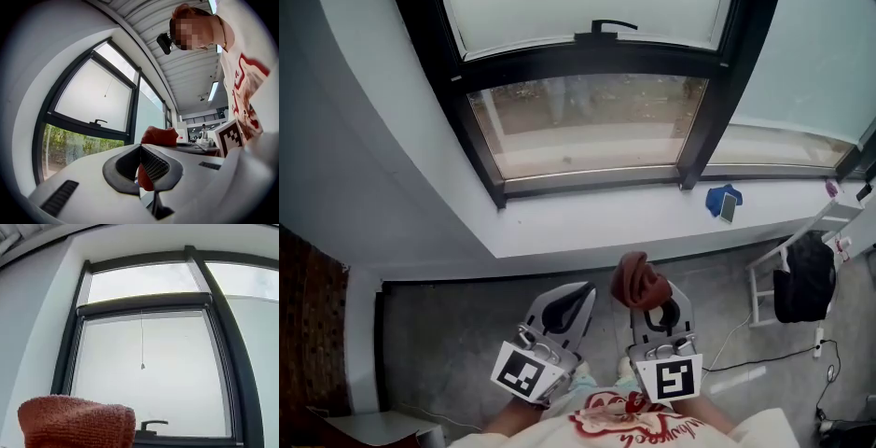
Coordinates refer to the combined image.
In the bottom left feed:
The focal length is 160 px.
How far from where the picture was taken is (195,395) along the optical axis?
0.74 meters

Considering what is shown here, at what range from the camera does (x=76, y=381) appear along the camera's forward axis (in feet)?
2.65

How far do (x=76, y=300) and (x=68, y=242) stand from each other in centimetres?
62.2

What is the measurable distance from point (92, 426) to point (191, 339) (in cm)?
94.0

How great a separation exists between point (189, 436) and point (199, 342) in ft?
1.67

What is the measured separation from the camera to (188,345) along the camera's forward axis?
3.041 feet

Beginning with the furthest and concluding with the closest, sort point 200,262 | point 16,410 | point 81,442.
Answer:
point 200,262 > point 16,410 > point 81,442

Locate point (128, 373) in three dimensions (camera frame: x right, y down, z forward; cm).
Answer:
(-5.1, 19.3, 83.0)

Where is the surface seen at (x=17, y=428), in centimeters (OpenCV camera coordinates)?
(-44.7, 32.3, 39.6)

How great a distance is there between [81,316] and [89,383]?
472 millimetres

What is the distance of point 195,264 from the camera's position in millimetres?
1280

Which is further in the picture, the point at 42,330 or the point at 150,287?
the point at 150,287

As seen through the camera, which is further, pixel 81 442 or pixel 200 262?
pixel 200 262

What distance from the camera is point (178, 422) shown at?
65.7 cm

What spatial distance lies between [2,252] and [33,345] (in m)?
1.37

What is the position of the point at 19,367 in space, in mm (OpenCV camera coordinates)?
(-462, 98, 494)

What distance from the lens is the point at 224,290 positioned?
124.5cm

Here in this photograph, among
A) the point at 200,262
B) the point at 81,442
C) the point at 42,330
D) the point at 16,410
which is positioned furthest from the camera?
the point at 200,262

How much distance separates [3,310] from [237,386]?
135.8 cm

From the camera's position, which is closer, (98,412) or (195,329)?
(98,412)

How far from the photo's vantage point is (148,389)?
0.76 meters

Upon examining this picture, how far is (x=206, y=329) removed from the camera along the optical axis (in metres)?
1.00

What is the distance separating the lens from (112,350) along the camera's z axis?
0.94 meters
